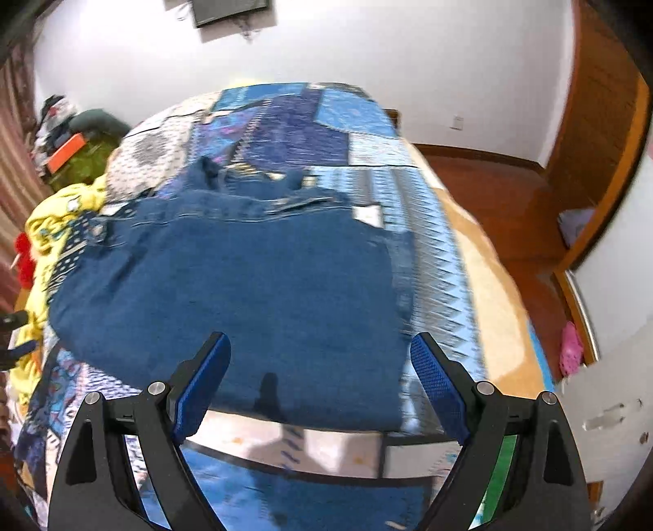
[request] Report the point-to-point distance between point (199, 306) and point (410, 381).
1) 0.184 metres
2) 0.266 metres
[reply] 1) 0.184 metres
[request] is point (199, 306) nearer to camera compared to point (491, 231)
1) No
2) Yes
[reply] 2) Yes
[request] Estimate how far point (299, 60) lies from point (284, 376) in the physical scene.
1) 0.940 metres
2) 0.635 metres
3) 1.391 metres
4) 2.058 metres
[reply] 3) 1.391 metres
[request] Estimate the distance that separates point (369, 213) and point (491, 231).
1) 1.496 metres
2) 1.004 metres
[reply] 2) 1.004 metres
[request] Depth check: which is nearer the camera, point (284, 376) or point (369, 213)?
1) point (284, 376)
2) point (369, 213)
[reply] 1) point (284, 376)
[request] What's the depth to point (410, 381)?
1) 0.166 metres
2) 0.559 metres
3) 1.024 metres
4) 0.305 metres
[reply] 1) 0.166 metres
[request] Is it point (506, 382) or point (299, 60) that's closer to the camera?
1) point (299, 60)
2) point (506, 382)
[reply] 2) point (506, 382)
